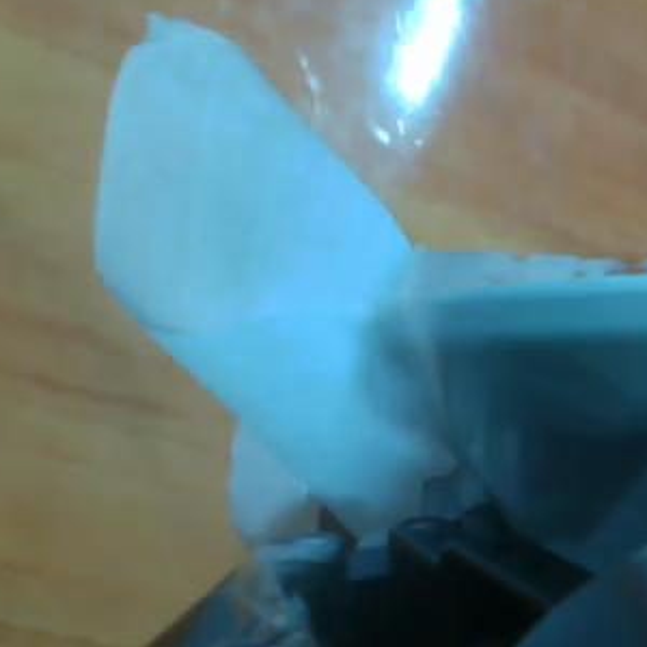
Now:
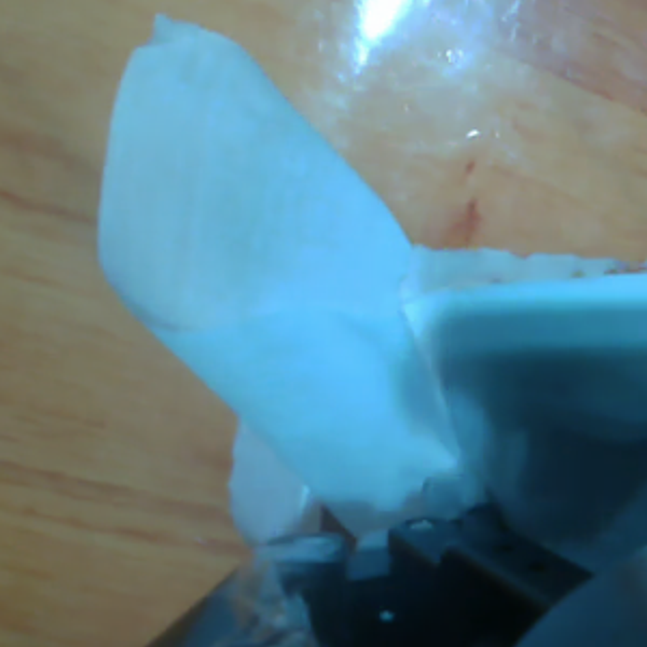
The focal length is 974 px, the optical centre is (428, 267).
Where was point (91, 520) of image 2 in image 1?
out of view
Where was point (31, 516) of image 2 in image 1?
out of view
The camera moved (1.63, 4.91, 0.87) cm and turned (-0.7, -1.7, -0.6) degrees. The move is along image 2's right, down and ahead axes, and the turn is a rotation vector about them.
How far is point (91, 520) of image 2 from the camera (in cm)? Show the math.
Match in image 1: out of view, so can't triangulate
Depth ≈ 29.2 cm
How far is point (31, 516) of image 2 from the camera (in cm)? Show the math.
Match in image 1: out of view, so can't triangulate
Depth ≈ 29.2 cm
